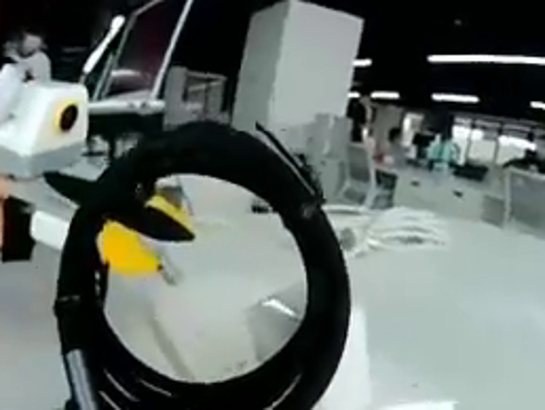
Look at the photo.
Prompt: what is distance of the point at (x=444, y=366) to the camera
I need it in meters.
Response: 0.29

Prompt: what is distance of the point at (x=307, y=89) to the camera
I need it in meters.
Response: 4.85

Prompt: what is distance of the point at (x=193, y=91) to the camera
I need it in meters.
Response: 5.56

